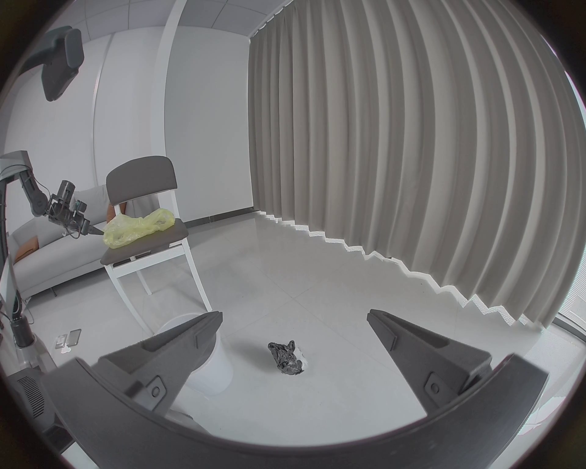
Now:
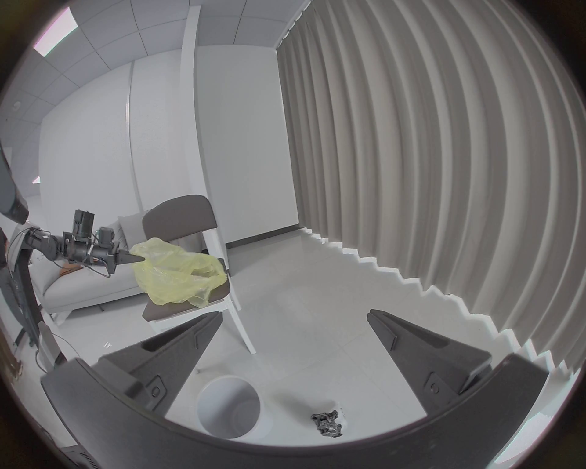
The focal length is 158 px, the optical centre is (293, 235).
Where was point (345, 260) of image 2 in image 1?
[297, 235]
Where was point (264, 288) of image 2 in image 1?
[220, 258]
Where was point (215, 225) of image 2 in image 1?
[175, 186]
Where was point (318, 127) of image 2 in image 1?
[277, 114]
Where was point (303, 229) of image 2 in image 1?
[257, 212]
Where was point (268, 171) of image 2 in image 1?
[226, 153]
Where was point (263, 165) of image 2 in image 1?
[222, 147]
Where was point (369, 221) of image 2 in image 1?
[318, 197]
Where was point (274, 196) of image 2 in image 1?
[231, 178]
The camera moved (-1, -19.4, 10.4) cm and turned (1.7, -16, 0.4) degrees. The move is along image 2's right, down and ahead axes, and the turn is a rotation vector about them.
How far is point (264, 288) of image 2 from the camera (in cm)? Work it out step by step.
In image 1: (220, 258)
Lens distortion: small
Corrected for the turn = (220, 258) rotated by (-1.7, 16, -0.4) degrees = (269, 261)
Disparity in y = 261 - 288 = -27 px
Pixels from centre = 261 - 235 = 26 px
Depth = (focal length * move down - pixels from centre * move ahead) / disparity = (158 * (-19.4) - 26 * 10.4) / (-27) = (-3065.2 - 270.4) / (-27) = -3335.6 / (-27) = 123.5 cm
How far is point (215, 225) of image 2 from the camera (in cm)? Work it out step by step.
In image 1: (175, 186)
Lens distortion: too large to triangulate
Depth by eye ~ 79.8 cm
